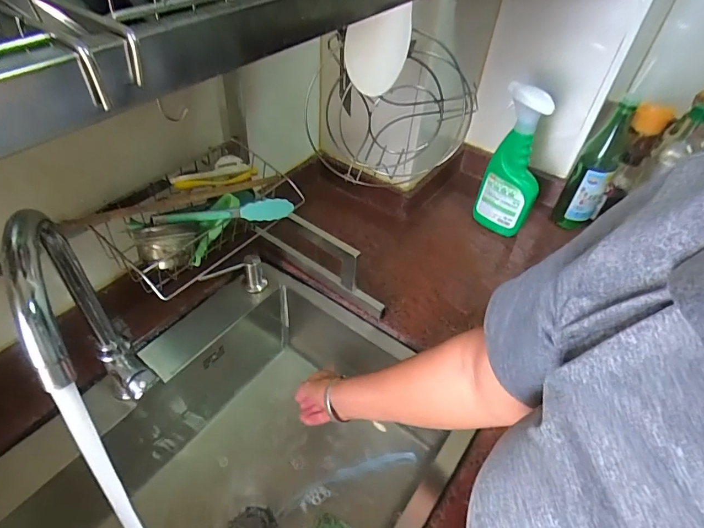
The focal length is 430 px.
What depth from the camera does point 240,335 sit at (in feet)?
2.59

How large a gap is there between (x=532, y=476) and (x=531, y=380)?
0.08 m

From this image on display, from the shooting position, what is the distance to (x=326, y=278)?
0.73 metres

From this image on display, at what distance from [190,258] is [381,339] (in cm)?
31.5

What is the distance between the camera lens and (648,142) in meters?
0.80

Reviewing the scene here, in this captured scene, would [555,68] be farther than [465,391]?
Yes

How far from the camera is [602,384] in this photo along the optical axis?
0.655ft

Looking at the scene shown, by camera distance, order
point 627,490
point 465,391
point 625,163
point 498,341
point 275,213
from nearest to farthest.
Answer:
point 627,490, point 498,341, point 465,391, point 275,213, point 625,163

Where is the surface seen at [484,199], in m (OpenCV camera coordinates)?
(0.249, -0.122, 0.843)

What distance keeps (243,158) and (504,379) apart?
48.8 centimetres

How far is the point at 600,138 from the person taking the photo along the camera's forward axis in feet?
2.60

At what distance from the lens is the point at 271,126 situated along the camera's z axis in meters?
0.74

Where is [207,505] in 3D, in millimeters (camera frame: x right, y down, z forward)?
(-209, 346, 607)

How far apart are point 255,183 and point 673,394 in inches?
20.81

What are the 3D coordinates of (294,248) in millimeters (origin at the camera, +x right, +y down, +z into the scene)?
(-104, -28, 757)

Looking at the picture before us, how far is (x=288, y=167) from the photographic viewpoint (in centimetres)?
88.5

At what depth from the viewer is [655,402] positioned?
180 mm

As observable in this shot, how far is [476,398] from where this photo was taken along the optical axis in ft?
1.41

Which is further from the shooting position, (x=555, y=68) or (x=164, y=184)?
(x=555, y=68)

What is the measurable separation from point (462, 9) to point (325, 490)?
722 millimetres

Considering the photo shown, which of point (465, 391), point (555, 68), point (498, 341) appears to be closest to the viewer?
point (498, 341)

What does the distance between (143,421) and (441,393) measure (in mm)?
447

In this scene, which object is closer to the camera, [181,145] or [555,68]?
[181,145]
